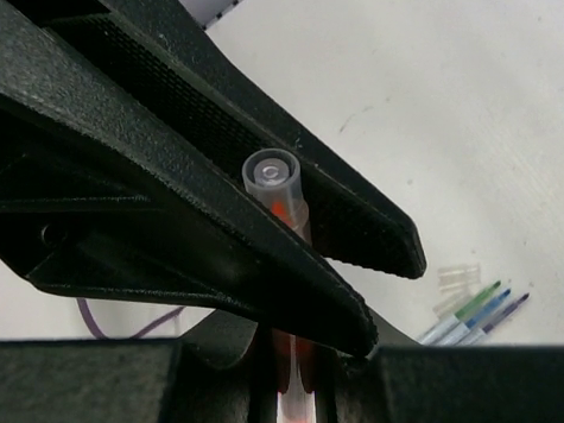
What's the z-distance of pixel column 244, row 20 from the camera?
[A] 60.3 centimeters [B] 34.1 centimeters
[A]
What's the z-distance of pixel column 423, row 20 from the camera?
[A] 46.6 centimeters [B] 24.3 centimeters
[A]
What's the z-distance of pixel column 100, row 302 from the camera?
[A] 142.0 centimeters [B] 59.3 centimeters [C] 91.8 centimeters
[B]
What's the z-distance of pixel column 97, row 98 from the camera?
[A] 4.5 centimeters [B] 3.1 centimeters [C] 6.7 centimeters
[C]
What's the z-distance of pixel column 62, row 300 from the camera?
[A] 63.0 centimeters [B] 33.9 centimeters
[A]
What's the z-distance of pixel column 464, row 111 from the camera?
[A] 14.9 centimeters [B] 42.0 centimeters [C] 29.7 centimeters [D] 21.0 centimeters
[B]
